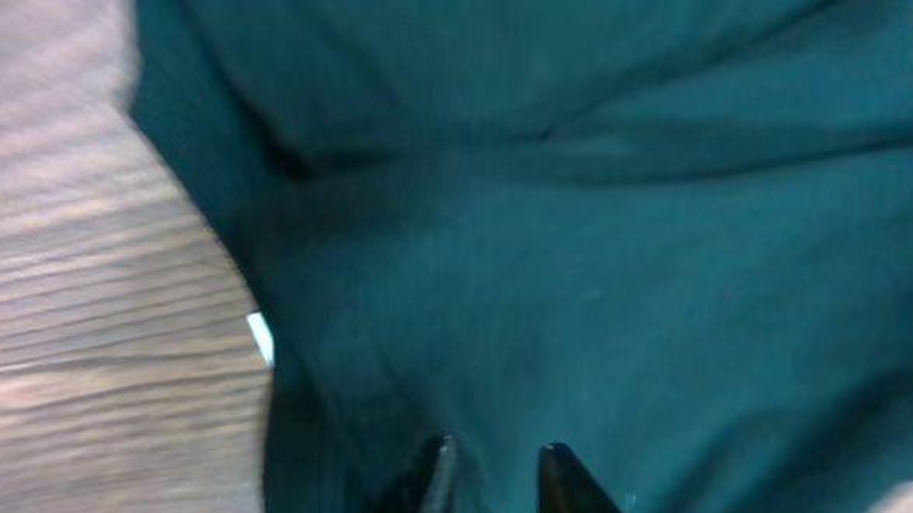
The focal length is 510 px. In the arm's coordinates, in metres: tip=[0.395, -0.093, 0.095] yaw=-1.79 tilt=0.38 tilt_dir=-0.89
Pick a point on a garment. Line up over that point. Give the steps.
Garment: pixel (597, 219)
Going straight down, the gripper lands at: (437, 337)
Gap right in the image ~ 0.061 m
Gap up in the image ~ 0.041 m
Image right, in the arm's axes = (cos(yaw), sin(yaw)) = (cos(-1.79), sin(-1.79)) = (-0.217, -0.976)
Image up, in the arm's axes = (-sin(yaw), cos(yaw)) = (0.976, -0.217)
Move = gap right * image right + gap up * image up = 0.061 * (-0.217, -0.976) + 0.041 * (0.976, -0.217) = (0.027, -0.068) m
Target = tip + move = (0.395, -0.093) + (0.027, -0.068) = (0.422, -0.161) m
Distance to move = sqrt(0.027**2 + (-0.068)**2) = 0.073 m
Already lined up (within 0.02 m)? 0.073 >= 0.02, so no
